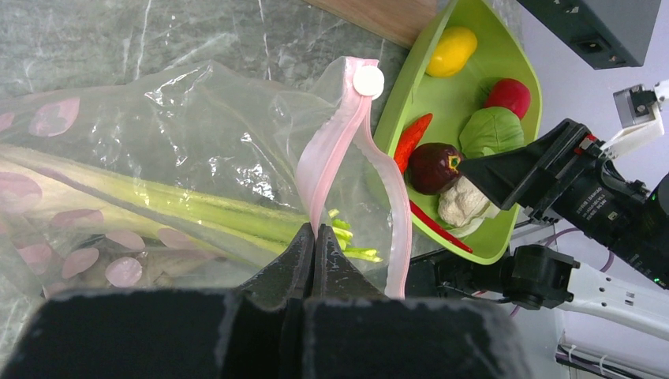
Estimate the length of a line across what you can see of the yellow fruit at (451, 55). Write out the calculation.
True size ≈ 8.2 cm
Edge pixels: (441, 77), (465, 27)
Size in pixels = sqrt((465 - 441)^2 + (77 - 27)^2) = 55 px
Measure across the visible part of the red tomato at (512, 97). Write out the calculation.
True size ≈ 6.6 cm
Edge pixels: (490, 91), (530, 103)
Size in pixels = sqrt((530 - 490)^2 + (103 - 91)^2) = 42 px
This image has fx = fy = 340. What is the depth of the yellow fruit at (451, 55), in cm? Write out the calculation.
Distance = focal length * true size / size in pixels = 340 * 8.2 / 55 = 50.7 cm
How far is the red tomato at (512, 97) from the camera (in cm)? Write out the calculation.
Distance = focal length * true size / size in pixels = 340 * 6.6 / 42 = 53.4 cm
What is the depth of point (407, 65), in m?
0.469
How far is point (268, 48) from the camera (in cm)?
41.0
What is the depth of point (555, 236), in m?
0.748
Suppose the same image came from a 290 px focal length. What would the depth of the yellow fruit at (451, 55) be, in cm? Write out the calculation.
Distance = focal length * true size / size in pixels = 290 * 8.2 / 55 = 43.2 cm
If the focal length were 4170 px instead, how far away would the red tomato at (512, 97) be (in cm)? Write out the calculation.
Distance = focal length * true size / size in pixels = 4170 * 6.6 / 42 = 655.3 cm
